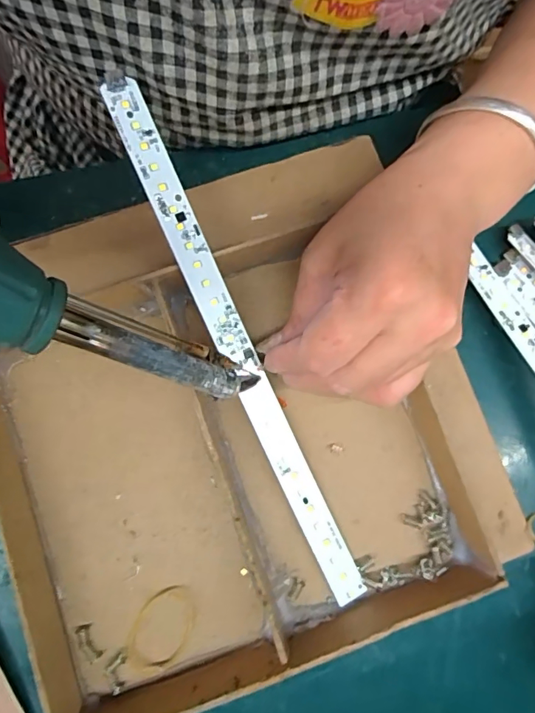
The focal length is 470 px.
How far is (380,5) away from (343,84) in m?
0.05

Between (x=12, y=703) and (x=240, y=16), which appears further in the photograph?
(x=12, y=703)

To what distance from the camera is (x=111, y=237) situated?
0.28 meters

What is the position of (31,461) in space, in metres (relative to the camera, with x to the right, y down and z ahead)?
(-0.128, 0.057, 0.258)

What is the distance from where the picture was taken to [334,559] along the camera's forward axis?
0.825 feet

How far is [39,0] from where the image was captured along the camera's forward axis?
196mm

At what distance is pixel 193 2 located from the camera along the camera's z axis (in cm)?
19.0

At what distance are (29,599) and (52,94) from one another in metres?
0.30

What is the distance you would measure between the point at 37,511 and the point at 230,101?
234 millimetres

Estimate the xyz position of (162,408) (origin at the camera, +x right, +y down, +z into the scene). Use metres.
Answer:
(-0.059, 0.029, 0.267)

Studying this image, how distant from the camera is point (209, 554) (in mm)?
254

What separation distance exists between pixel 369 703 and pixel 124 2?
1.158 feet

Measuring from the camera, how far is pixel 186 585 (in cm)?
25.1

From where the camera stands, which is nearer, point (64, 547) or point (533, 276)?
point (64, 547)

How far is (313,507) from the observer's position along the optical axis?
252 millimetres

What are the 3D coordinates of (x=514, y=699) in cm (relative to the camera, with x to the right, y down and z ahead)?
(13.1, 18.3, 25.3)

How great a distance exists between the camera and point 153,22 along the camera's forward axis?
203 mm

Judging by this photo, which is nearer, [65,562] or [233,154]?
[65,562]

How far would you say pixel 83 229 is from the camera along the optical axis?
27.4cm

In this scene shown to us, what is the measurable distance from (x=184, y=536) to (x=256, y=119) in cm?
22.8

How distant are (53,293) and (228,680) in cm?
19.5
